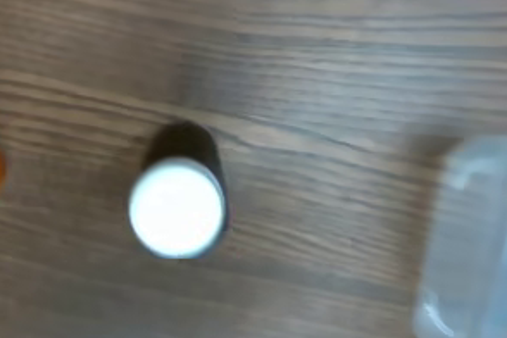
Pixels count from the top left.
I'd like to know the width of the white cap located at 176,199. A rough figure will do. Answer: It measures about 0.03 m.
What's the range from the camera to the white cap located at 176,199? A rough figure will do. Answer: Maybe 0.17 m.
